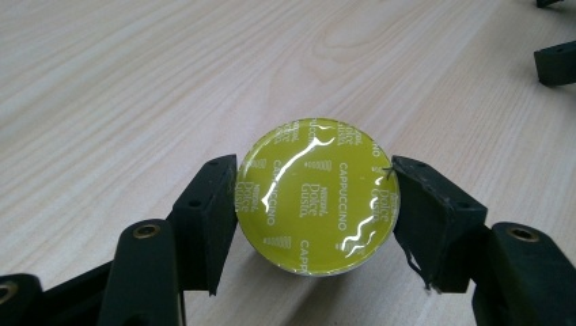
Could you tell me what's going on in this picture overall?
Two black gripper fingers are holding a round coffee pod with a shiny yellow-green top over a pale wood-grain surface. The pod's top is printed with white text and small logos. Some dark objects are partly visible at the upper right edge.
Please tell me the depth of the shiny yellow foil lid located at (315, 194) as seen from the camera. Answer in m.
about 0.081 m
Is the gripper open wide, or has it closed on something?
It is closed on a round object held between its two fingers.
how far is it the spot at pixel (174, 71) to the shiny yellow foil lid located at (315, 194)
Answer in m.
about 0.135 m
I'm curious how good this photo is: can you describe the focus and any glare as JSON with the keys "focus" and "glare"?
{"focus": "reasonably sharp, with the printed text readable", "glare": "bright white reflections on the shiny round top"}
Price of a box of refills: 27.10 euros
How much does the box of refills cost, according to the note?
The box of refills costs 27.10 euros.
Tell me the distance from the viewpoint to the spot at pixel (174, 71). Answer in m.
about 0.174 m
